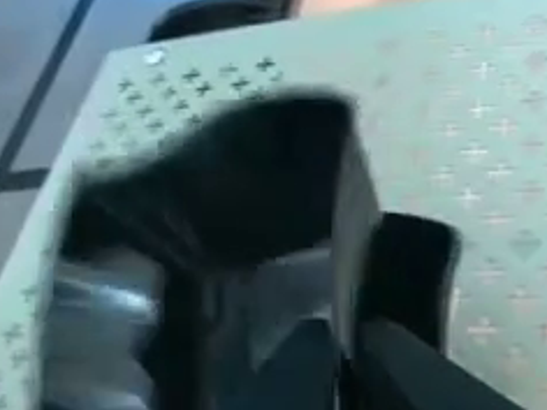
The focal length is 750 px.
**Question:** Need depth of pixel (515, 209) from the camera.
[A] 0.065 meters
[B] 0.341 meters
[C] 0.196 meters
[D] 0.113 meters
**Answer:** C

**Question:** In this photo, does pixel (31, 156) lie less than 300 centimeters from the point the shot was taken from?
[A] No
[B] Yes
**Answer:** B

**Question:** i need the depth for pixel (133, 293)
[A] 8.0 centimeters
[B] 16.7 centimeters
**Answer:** B

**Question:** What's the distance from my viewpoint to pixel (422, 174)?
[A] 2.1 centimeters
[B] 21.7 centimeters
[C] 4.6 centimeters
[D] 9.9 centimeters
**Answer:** B

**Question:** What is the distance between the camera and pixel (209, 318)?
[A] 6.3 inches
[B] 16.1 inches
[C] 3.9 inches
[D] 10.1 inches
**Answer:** A

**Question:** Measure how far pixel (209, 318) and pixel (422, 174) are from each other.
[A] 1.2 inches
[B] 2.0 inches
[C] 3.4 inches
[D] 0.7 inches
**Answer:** C

